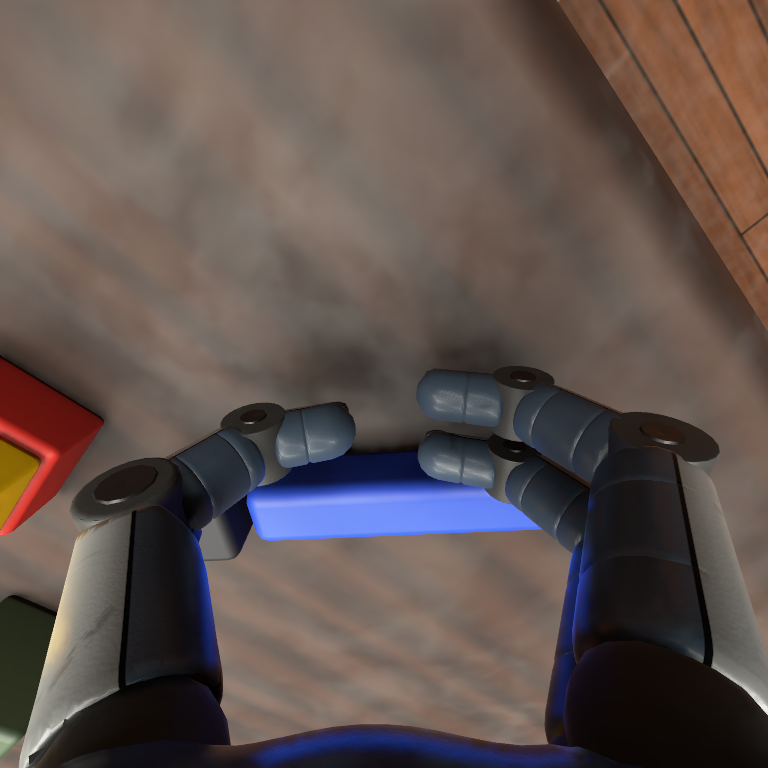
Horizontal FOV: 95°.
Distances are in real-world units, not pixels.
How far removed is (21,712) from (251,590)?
113 mm

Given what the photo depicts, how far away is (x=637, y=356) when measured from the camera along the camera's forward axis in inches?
4.93

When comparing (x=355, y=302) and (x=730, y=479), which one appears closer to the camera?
(x=355, y=302)

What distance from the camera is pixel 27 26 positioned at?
89 millimetres

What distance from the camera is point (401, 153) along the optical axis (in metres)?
0.100

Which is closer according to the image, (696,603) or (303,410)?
(696,603)

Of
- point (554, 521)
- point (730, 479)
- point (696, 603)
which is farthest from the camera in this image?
point (730, 479)

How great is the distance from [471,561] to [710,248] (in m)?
0.160

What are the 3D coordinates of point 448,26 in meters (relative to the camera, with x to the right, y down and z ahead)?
(0.016, -0.090, 0.088)

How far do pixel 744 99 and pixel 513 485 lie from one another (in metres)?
1.452

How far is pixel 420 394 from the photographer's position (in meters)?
0.103

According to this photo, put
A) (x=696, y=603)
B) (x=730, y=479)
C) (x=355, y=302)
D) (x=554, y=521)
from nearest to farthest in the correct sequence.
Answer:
(x=696, y=603)
(x=554, y=521)
(x=355, y=302)
(x=730, y=479)

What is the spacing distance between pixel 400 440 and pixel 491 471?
0.046 m

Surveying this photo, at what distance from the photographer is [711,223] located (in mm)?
1047

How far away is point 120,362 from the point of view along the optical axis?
0.130m

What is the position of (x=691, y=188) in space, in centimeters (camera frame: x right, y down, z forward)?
(88.8, -56.5, 100.8)

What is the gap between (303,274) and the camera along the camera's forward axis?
4.52 inches

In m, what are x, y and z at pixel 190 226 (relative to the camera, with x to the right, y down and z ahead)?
(-0.060, -0.049, 0.109)

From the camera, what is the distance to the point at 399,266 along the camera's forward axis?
11.3cm

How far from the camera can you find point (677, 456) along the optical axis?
0.062 meters

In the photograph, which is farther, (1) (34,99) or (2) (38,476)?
(2) (38,476)

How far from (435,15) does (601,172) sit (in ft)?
0.199

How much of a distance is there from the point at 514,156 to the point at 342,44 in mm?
54
